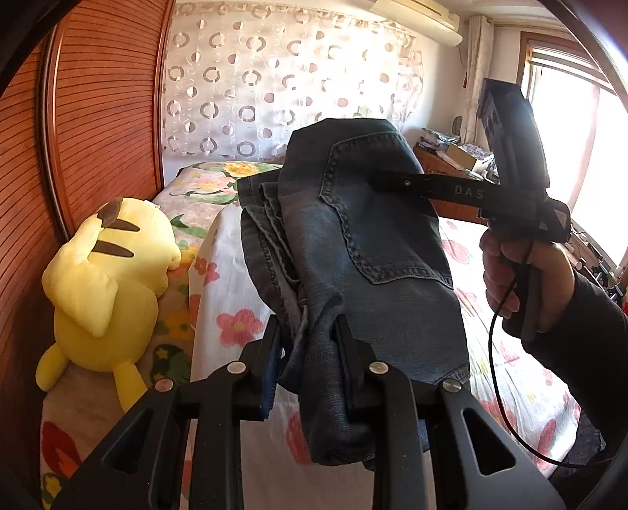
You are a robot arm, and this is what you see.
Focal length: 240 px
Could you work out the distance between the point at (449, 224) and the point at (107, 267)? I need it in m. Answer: 0.661 meters.
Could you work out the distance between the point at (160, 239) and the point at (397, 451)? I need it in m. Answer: 0.532 meters.
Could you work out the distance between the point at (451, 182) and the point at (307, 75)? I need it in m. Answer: 1.948 meters.
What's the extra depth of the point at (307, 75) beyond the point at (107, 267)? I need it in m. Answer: 1.161 meters.
